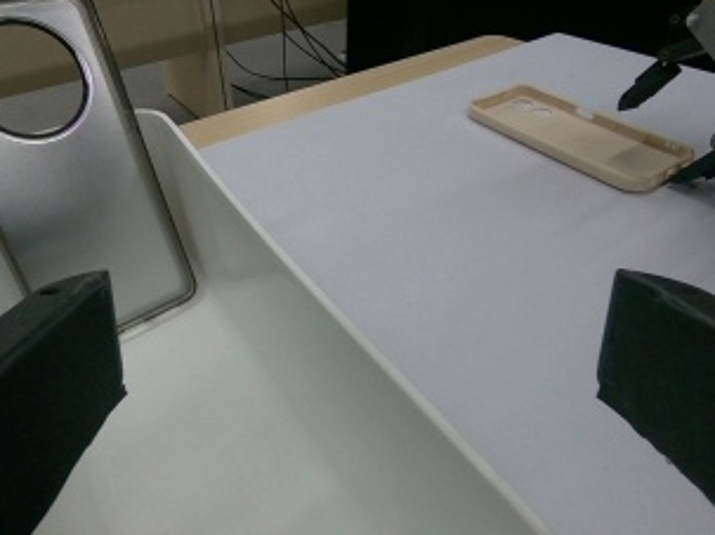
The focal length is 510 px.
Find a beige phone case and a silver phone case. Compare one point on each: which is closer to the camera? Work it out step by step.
Beige phone case: at (581, 135), depth ≈ 42.8 cm
Silver phone case: at (53, 147), depth ≈ 24.1 cm
Compare the depths: 24.1 < 42.8
Answer: silver phone case
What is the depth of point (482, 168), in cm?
39.6
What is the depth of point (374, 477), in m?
0.173
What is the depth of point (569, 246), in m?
0.319
